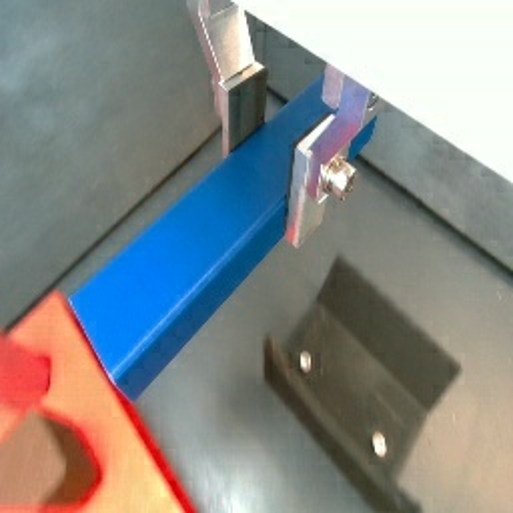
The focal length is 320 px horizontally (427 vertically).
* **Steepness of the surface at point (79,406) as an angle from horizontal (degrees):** 1
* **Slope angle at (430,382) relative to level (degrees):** 51
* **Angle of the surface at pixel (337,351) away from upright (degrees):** 89
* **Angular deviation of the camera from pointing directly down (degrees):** 31
